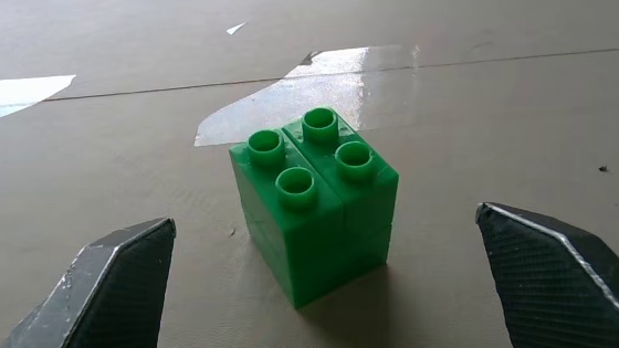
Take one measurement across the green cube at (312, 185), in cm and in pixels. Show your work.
Actual size ≈ 5.0 cm
Edges: (283, 128), (360, 275)
Apparent size = sqrt((360 - 283)^2 + (275 - 128)^2) = 166 px
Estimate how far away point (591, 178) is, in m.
0.15
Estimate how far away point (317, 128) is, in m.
0.12
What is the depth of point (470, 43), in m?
0.22
